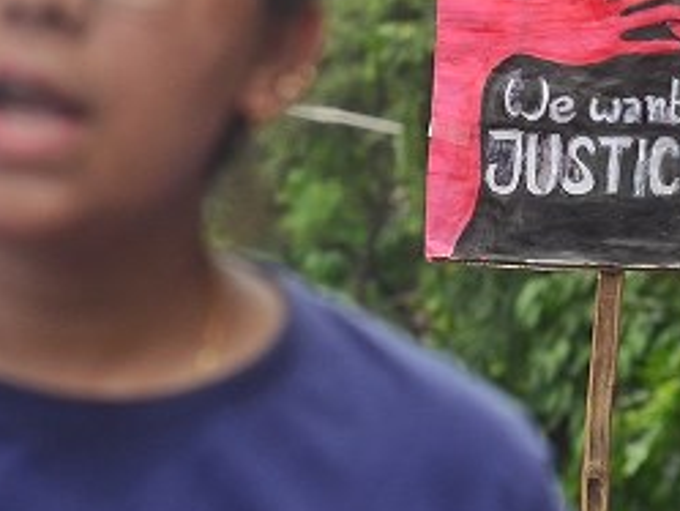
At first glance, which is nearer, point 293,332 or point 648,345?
point 293,332

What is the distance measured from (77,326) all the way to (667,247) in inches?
85.0

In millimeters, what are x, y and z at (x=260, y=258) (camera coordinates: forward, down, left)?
(2660, 2, 59)

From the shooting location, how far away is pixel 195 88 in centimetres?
249

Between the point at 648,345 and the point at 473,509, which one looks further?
the point at 648,345

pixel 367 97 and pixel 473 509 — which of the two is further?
pixel 367 97

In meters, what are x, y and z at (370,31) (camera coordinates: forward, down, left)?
(15.34, -0.96, -0.13)

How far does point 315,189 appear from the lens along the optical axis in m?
4.47

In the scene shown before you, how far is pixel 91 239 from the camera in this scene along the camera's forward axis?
250 cm

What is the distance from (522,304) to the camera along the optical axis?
12.0 meters

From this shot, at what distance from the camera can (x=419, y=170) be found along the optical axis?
15.7 meters

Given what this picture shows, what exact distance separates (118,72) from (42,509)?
30 cm

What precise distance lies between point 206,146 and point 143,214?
0.07 m

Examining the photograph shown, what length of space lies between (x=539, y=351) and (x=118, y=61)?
12879mm

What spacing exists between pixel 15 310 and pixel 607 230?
2.15 metres

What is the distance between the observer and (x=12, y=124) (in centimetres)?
246

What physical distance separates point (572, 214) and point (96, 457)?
203cm

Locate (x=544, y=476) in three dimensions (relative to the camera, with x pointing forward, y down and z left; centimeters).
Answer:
(262, 16, -15)

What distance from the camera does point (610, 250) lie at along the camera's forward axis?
15.1 ft

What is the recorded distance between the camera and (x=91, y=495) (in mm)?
2480

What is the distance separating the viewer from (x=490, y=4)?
13.5 feet
